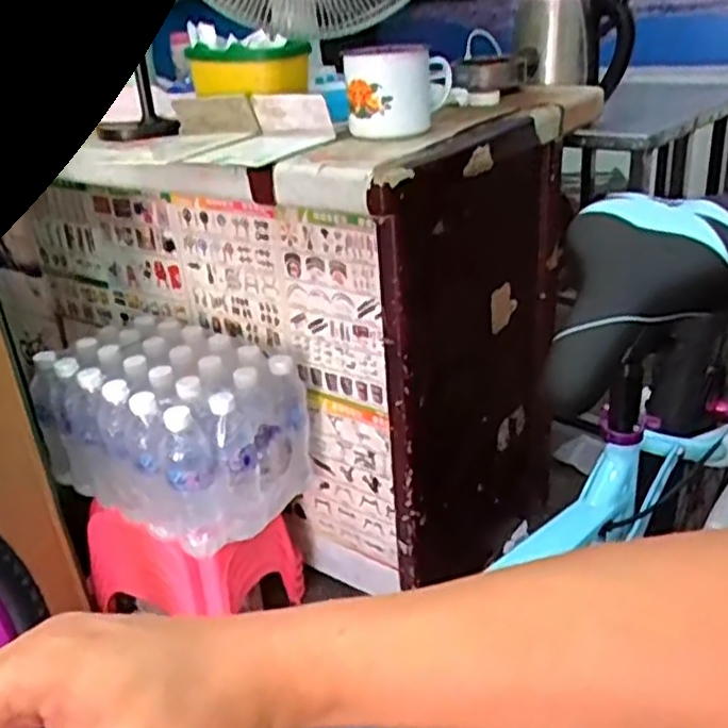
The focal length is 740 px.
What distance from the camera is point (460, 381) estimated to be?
1.112 meters

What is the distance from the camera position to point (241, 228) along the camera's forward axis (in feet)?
3.400

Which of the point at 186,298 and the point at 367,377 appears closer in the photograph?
the point at 367,377

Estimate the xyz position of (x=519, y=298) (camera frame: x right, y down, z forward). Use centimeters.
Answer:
(24.1, -10.1, 114.9)

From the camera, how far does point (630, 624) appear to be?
0.853 ft

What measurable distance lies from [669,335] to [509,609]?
0.459 m

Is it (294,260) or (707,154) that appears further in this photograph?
(707,154)

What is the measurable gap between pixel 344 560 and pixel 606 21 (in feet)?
3.051

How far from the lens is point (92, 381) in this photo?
1.010 m

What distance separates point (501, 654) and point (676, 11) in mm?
1915

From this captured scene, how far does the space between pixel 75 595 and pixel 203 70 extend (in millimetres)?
757

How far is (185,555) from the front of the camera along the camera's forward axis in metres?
1.022

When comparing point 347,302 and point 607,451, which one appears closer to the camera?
point 607,451

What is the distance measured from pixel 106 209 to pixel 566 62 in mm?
753

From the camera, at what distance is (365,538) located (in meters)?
1.176

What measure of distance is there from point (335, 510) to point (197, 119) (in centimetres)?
61.8

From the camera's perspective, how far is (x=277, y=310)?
3.495 ft

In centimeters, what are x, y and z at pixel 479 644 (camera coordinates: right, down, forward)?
(4.1, 10.1, 26.6)

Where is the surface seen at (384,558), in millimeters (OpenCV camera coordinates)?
(33, 307, 1174)

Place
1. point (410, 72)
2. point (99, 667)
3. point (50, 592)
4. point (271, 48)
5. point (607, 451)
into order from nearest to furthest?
point (99, 667) → point (607, 451) → point (410, 72) → point (271, 48) → point (50, 592)

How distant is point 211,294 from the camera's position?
1.139 metres

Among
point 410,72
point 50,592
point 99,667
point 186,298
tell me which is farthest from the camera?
point 186,298

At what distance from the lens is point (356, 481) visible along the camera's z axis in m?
1.130
